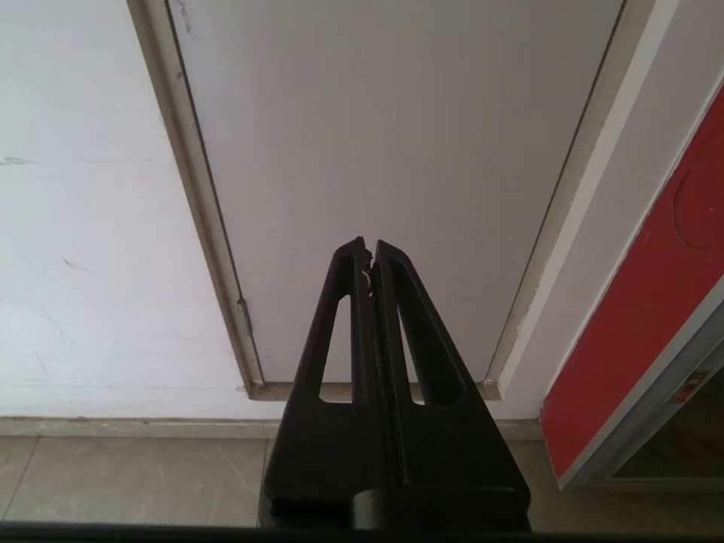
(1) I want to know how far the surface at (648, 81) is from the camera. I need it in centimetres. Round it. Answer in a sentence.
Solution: The camera sees the surface at (648, 81) at a depth of 59 cm.
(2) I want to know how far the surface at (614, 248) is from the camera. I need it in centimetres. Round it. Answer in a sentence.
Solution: The camera sees the surface at (614, 248) at a depth of 77 cm.
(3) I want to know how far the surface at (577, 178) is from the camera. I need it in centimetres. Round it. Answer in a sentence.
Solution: The camera sees the surface at (577, 178) at a depth of 72 cm.
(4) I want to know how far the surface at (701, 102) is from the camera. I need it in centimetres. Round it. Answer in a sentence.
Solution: The camera sees the surface at (701, 102) at a depth of 61 cm.
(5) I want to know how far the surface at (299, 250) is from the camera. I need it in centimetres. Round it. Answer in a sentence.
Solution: The camera sees the surface at (299, 250) at a depth of 81 cm.
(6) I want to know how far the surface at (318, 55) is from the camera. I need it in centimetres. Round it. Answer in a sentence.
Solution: The camera sees the surface at (318, 55) at a depth of 58 cm.
